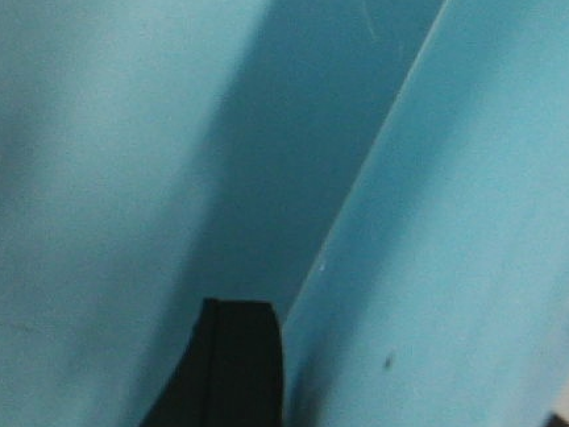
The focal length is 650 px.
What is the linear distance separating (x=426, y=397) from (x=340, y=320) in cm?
4.3

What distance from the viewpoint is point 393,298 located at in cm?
9.0

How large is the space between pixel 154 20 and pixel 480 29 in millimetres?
65

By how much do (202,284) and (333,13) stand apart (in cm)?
6.7

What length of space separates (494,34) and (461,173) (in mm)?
28

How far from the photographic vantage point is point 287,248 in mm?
150

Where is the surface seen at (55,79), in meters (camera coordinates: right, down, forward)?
(-0.046, -0.027, 0.134)

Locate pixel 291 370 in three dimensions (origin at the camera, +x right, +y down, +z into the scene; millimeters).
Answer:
(1, 29, 125)

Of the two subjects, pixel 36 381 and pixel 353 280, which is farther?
pixel 36 381

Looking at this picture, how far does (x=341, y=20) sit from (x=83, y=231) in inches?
2.80

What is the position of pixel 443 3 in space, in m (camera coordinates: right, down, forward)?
(0.033, -0.044, 0.133)

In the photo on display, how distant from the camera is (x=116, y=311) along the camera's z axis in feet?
0.49

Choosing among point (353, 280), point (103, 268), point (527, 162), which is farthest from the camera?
point (103, 268)

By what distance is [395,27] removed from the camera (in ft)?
0.45

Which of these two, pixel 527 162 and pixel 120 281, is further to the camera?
pixel 120 281

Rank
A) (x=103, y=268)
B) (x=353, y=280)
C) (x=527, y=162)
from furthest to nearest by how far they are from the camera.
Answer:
(x=103, y=268) → (x=353, y=280) → (x=527, y=162)

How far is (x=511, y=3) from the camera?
98mm

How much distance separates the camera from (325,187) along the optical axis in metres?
0.15

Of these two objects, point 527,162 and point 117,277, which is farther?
point 117,277

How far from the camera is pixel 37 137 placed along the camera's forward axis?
0.14m

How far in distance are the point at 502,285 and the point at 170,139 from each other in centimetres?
9.2

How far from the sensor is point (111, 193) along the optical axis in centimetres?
14.2

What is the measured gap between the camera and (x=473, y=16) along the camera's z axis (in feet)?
0.37
